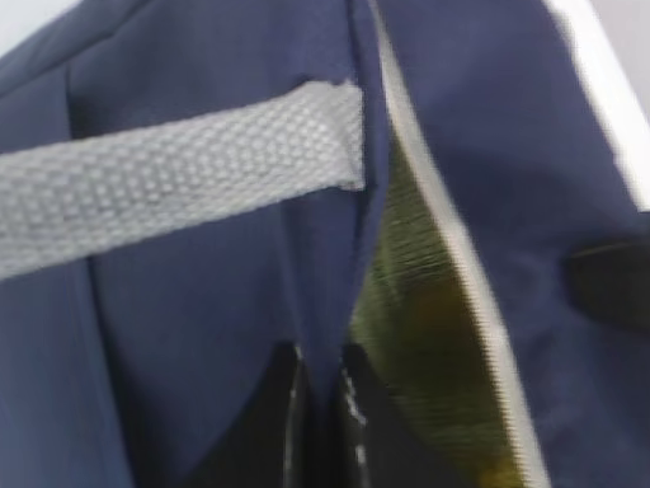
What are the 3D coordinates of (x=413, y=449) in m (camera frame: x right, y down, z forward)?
(0.011, 0.026, 0.082)

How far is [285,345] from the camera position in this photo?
4.53 inches

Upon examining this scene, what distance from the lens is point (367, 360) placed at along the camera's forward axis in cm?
10.9

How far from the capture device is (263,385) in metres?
0.099

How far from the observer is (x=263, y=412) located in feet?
0.297

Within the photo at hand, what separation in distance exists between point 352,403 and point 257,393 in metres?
0.015

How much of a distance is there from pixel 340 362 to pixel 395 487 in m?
0.035

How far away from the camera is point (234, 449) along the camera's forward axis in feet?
0.267

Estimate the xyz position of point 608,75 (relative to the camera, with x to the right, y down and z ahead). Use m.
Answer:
(0.323, -0.192, 0.722)

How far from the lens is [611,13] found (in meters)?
0.892

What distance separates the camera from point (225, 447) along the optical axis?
0.082 metres

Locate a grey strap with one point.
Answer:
(131, 201)

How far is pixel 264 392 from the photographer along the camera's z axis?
0.316 ft
